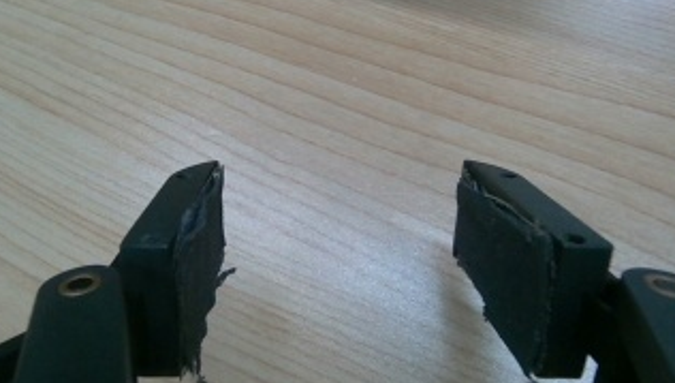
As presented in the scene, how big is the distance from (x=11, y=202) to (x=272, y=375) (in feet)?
0.34

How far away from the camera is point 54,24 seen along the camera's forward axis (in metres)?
0.18

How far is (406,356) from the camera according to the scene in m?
0.12

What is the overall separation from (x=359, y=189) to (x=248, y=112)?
0.154 ft

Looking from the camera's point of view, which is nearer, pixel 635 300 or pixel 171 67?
pixel 635 300

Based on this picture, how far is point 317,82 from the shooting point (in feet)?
0.51

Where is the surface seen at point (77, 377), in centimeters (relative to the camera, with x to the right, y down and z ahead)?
(-2.8, 2.0, 4.9)

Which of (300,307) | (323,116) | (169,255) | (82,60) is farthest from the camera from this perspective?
(82,60)

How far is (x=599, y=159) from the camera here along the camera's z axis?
134 mm

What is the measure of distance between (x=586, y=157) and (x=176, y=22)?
0.492ft

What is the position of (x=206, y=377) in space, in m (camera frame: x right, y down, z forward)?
(-0.033, 0.047, 0.117)

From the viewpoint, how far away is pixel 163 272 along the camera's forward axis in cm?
6.5

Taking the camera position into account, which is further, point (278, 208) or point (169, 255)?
point (278, 208)

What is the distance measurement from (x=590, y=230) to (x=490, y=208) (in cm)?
1.7

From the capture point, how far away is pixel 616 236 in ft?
0.41

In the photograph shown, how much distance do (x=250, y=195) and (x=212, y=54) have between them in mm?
61

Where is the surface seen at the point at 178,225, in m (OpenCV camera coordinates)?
(-0.025, 0.005, 0.071)

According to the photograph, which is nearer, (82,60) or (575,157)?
(575,157)

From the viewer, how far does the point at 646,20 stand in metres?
0.15

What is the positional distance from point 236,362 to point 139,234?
0.06 meters

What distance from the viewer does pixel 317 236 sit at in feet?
0.43

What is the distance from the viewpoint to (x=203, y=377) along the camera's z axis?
11.6 cm

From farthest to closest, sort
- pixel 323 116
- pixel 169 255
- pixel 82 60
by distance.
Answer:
pixel 82 60
pixel 323 116
pixel 169 255
